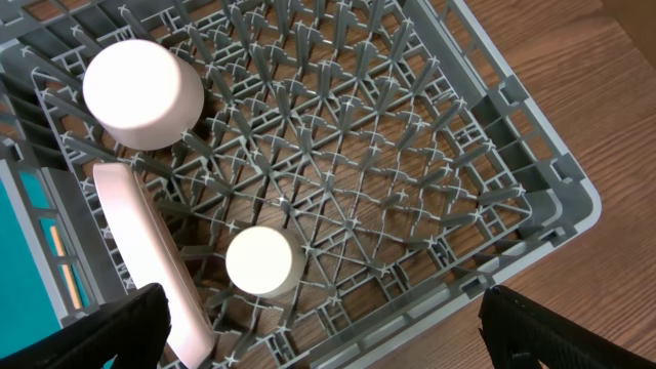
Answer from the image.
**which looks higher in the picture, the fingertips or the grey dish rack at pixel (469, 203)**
The grey dish rack at pixel (469, 203) is higher in the picture.

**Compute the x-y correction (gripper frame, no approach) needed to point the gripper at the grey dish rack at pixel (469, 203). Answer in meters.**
Shift 0.176m to the right and 0.121m down.

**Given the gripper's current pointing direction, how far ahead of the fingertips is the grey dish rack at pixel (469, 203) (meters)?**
0.290m along the approach axis.

